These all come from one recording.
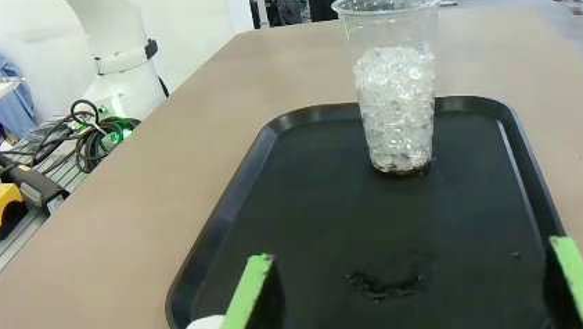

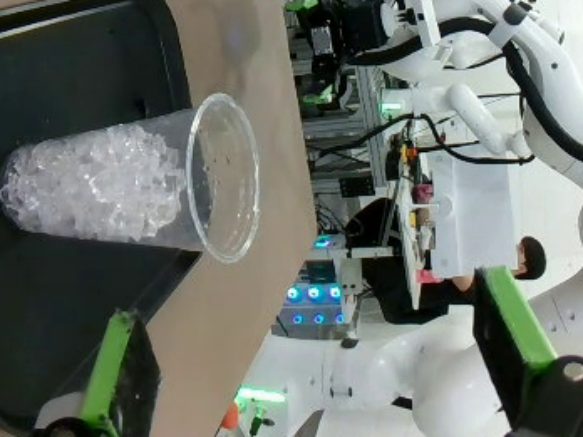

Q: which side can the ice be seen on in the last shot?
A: left
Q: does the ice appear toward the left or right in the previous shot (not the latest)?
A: right
